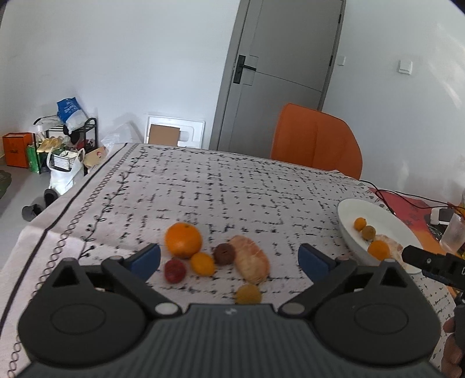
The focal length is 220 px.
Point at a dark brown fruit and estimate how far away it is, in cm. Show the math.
Pixel: (224, 253)
Opposite edges: (221, 243), (226, 265)
Size in the image = √((226 − 221)² + (265 − 243)²) = 23 px
Physical size ≈ 2.6 cm
Distance from the camera = focal length × physical size / size in the image = 220 × 2.6 / 23 = 24.9 cm
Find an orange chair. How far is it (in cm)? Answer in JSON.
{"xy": [315, 142], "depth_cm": 86.3}
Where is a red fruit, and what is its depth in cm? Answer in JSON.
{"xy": [175, 270], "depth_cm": 20.2}
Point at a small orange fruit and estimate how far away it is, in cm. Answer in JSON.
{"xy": [203, 263], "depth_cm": 21.8}
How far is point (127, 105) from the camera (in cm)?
151.6
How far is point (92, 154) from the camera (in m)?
1.428
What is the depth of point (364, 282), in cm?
7.8
